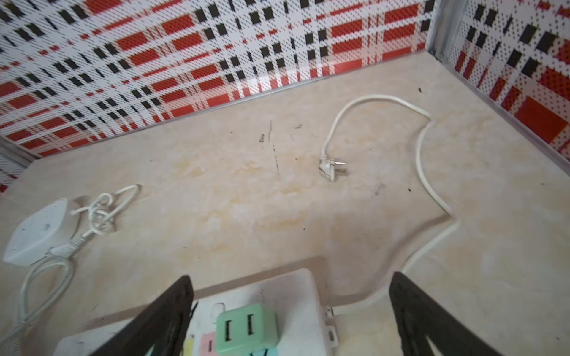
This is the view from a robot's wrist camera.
jaw tips to the teal plug forward along the gripper's axis: 2.4 centimeters
planar fingertip move to the teal plug: Left: 3.2 centimeters and down: 7.6 centimeters
